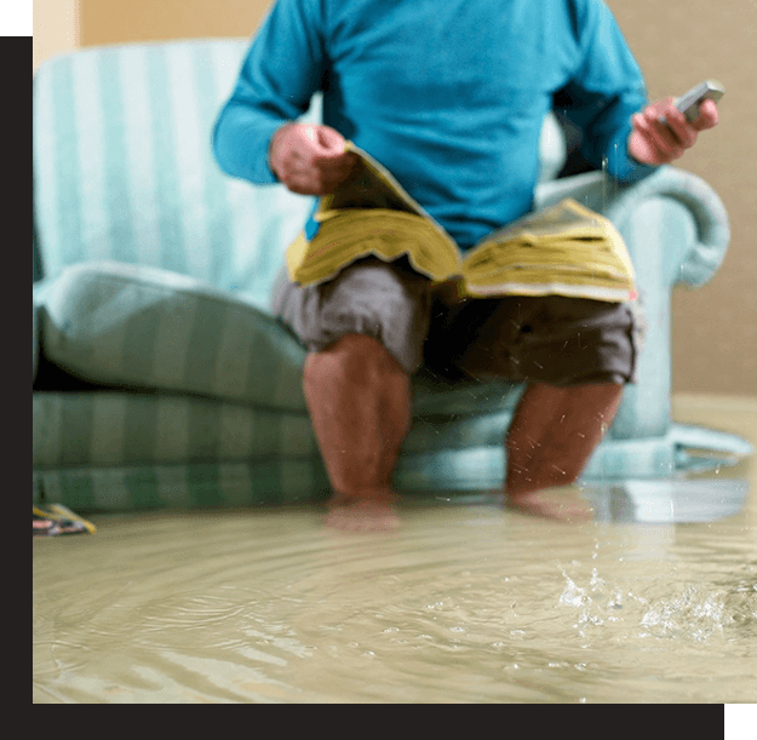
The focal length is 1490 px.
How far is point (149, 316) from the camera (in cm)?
244.2
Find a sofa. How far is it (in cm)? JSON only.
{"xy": [212, 334], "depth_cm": 246.1}
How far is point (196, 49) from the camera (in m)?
3.17
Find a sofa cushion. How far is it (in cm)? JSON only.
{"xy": [166, 334], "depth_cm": 244.8}
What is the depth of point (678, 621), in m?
1.64
